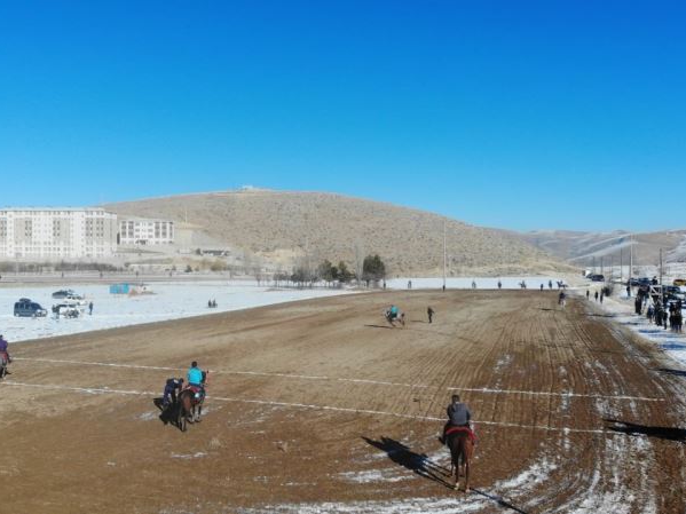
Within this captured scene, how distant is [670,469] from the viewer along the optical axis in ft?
43.8

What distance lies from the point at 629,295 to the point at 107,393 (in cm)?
6942

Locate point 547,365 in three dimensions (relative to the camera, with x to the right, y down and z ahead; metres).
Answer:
(8.05, 4.30, 26.34)

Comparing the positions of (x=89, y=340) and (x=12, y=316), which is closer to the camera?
(x=89, y=340)

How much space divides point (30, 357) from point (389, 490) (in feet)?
68.2

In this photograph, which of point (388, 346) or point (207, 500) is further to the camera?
point (388, 346)

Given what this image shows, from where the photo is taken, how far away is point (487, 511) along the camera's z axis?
1099cm

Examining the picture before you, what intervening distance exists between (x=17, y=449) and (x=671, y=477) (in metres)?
13.4

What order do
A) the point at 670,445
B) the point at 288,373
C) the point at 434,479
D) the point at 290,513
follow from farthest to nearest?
the point at 288,373 > the point at 670,445 > the point at 434,479 > the point at 290,513

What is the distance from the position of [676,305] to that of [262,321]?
26487 mm

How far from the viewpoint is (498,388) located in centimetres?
2142

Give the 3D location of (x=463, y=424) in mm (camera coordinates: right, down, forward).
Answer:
(2189, 3065, 12124)

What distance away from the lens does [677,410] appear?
1862cm

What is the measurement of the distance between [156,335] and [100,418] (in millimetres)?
18922

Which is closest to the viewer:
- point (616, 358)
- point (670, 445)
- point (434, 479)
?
point (434, 479)

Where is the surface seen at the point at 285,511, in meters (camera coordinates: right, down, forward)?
(-0.94, 4.17, 10.66)

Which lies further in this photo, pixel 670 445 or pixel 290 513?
pixel 670 445

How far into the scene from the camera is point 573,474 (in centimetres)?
1298

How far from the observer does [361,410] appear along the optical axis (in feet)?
59.1

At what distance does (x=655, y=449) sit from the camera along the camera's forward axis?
48.4 feet

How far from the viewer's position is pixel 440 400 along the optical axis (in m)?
19.5

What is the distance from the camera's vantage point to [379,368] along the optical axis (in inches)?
999

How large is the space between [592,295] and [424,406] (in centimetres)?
6648
